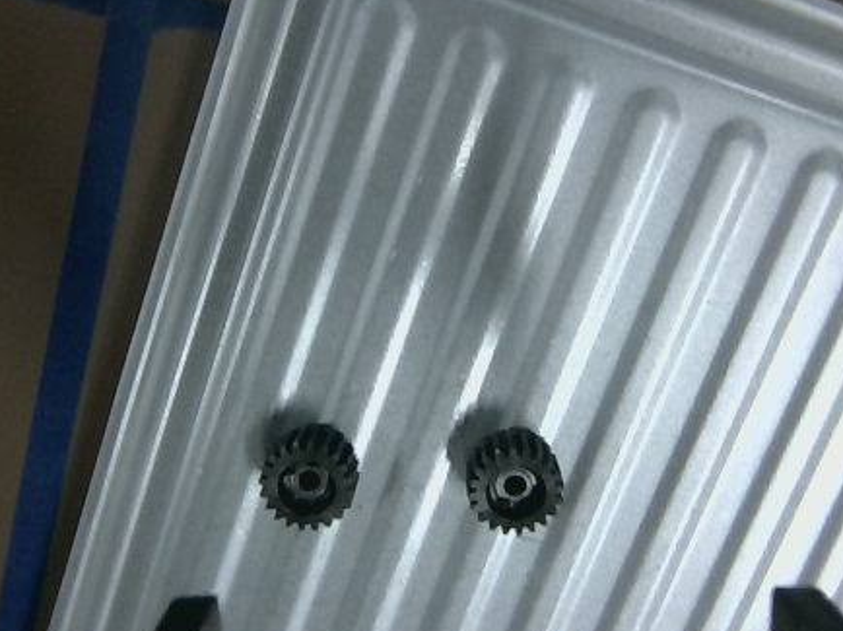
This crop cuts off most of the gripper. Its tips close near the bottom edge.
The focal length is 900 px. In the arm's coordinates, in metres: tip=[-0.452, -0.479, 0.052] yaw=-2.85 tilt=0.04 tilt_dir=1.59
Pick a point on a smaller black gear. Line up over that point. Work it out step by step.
Smaller black gear: pixel (309, 476)
Spot straight below the gripper: (478, 514)
Gap right in the picture ≈ -0.039 m
Gap up in the picture ≈ 0.007 m
Picture right, in the arm's axes = (cos(yaw), sin(yaw)) = (cos(-2.85), sin(-2.85)) = (-0.958, -0.287)
Picture up, in the arm's axes = (-sin(yaw), cos(yaw)) = (0.287, -0.958)
Move = gap right × picture right + gap up × picture up = -0.039 × (-0.958, -0.287) + 0.007 × (0.287, -0.958) = (0.039, 0.004) m
Goal = tip + move = (-0.452, -0.479) + (0.039, 0.004) = (-0.413, -0.475) m
Distance to move = √(0.039² + 0.004²) = 0.039 m
Already lined up (within 0.02 m)? 0.039 ≥ 0.02, so no
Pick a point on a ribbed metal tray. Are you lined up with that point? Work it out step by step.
Ribbed metal tray: pixel (533, 166)
Spot straight below the gripper: (478, 514)
Gap right in the picture ≈ 0.014 m
Gap up in the picture ≈ 0.077 m
Picture right, in the arm's axes = (cos(yaw), sin(yaw)) = (cos(-2.85), sin(-2.85)) = (-0.958, -0.287)
Picture up, in the arm's axes = (-sin(yaw), cos(yaw)) = (0.287, -0.958)
Move = gap right × picture right + gap up × picture up = 0.014 × (-0.958, -0.287) + 0.077 × (0.287, -0.958) = (0.009, -0.078) m
Goal = tip + move = (-0.452, -0.479) + (0.009, -0.078) = (-0.443, -0.557) m
Distance to move = √(0.009² + (-0.078)²) = 0.079 m
Lined up (within 0.02 m)? 0.079 ≥ 0.02, so no
